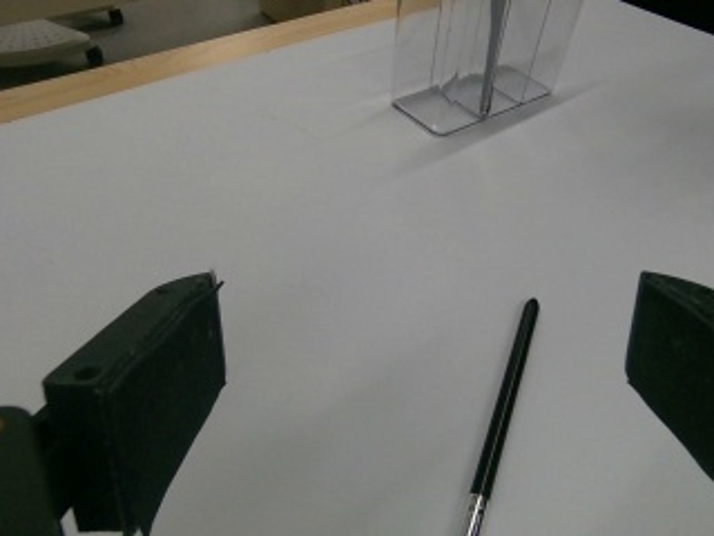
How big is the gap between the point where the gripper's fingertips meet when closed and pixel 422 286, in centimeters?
13.4

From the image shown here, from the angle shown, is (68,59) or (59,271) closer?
(59,271)

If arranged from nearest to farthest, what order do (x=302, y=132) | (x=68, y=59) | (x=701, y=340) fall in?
(x=701, y=340) → (x=302, y=132) → (x=68, y=59)

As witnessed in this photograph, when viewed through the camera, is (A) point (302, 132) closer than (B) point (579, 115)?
Yes

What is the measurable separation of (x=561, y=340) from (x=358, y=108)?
228mm

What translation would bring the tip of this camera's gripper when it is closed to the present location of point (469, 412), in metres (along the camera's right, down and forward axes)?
(0.033, 0.052, 0.086)

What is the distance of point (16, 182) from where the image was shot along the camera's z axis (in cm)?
29.8

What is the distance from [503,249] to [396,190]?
0.075m

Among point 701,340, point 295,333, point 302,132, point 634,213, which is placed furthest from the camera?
point 302,132

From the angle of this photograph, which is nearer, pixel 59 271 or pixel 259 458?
pixel 259 458

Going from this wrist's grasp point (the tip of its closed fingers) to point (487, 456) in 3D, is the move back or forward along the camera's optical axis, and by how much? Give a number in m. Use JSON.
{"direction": "forward", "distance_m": 0.069}

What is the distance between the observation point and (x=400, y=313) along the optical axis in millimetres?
234

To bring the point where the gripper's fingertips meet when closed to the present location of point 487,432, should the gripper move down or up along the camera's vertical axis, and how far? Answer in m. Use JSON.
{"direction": "down", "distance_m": 0.059}

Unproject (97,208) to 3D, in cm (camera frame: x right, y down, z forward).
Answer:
(-14.9, -3.4, 28.3)

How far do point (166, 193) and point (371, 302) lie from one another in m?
0.146

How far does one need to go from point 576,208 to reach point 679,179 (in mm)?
86

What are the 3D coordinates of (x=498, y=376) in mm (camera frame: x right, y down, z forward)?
(63, 48, 211)

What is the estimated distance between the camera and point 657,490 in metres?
0.178

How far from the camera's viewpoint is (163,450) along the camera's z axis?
74mm

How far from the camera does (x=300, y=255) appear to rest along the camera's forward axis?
0.260 metres

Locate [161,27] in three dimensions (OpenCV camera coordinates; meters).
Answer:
(-0.751, -0.926, 1.887)

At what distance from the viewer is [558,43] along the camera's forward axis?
0.347 meters

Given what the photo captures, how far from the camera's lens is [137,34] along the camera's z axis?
183.9 centimetres

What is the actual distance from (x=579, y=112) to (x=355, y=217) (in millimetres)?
212

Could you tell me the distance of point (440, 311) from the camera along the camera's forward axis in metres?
0.235

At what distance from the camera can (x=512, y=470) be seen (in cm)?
18.3

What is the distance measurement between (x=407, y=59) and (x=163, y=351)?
0.996 ft
